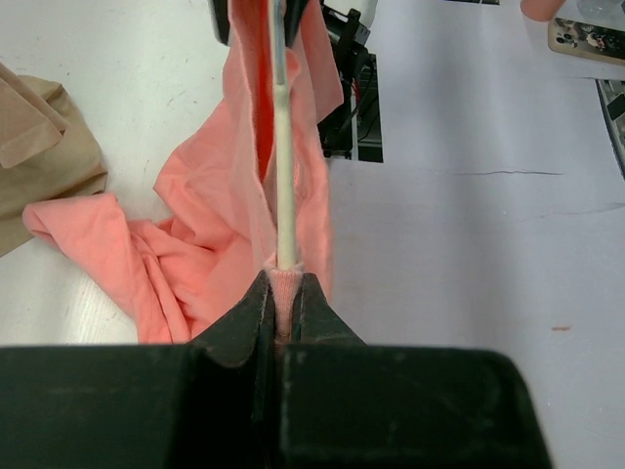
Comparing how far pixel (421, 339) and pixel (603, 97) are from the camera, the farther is pixel (603, 97).
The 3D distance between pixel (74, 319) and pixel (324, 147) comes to 38.3 centimetres.
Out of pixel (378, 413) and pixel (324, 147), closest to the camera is pixel (378, 413).
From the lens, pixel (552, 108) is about 61.3 centimetres away.
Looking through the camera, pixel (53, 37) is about 59.1 centimetres away.
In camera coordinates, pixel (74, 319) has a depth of 43.8 centimetres.
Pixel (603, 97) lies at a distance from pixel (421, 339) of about 53.0 centimetres.
